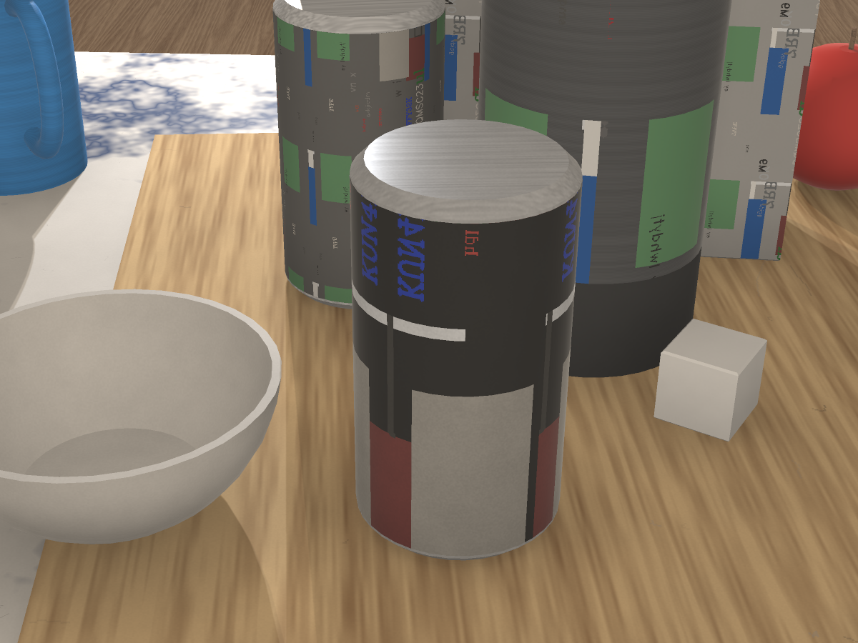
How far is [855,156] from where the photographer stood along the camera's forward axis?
0.632 meters

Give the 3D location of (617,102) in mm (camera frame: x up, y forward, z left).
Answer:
(74, 463, -63)

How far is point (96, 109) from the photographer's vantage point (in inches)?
29.86

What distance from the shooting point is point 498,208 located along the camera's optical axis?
0.364 m

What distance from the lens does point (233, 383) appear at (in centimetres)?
46.6

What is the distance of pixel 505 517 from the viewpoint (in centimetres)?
41.5

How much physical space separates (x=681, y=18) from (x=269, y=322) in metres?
0.203

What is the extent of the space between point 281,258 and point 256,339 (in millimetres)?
148

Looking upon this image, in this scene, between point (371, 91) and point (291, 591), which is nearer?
point (291, 591)

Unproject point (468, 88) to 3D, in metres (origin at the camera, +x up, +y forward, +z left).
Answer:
(0.098, 0.576, -0.017)

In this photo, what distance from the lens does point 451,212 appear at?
363 mm

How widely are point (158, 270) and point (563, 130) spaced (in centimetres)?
20.5

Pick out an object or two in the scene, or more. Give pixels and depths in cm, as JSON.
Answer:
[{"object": "block", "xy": [709, 379], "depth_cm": 47.4}, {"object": "bowl", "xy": [127, 411], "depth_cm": 47.9}]

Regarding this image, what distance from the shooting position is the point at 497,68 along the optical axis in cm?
48.1

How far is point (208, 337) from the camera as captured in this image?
47.4 centimetres

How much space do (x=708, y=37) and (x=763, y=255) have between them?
159 mm

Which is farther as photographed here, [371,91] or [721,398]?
[371,91]

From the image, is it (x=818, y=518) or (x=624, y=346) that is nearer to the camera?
(x=818, y=518)
